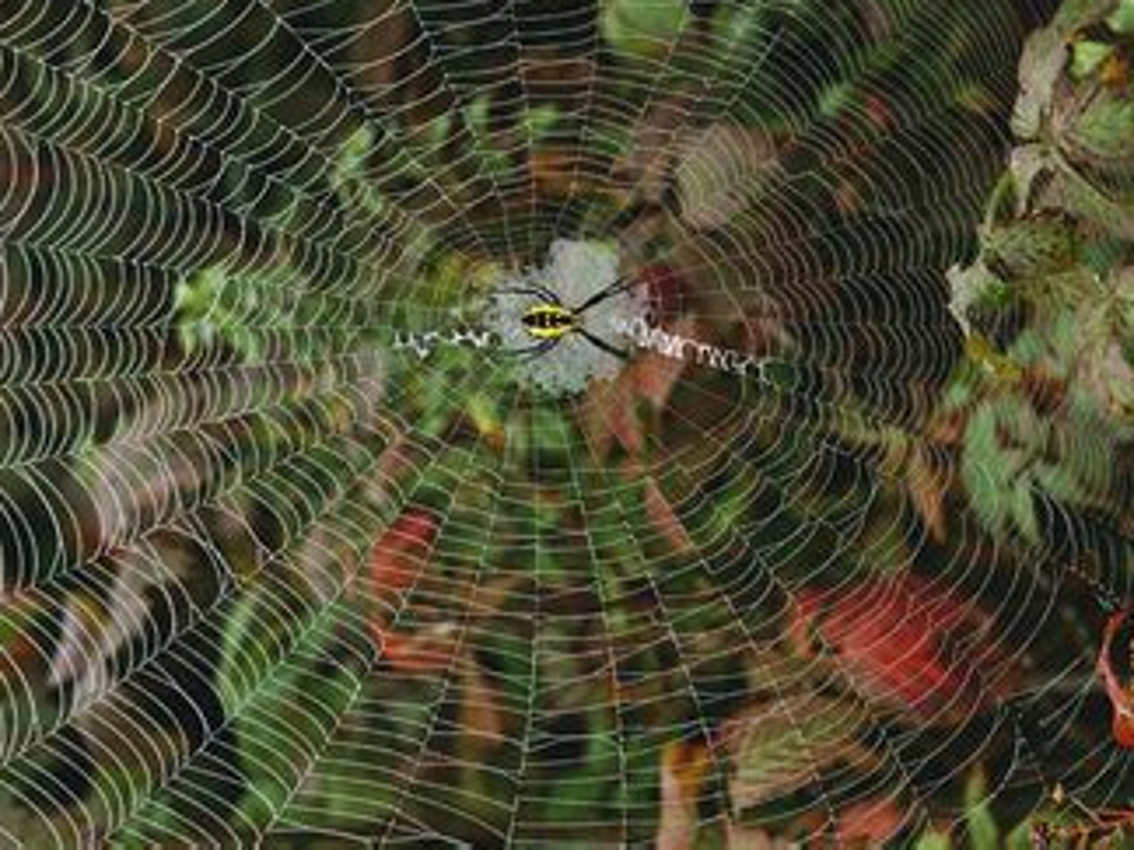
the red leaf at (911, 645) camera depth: 1.55 m
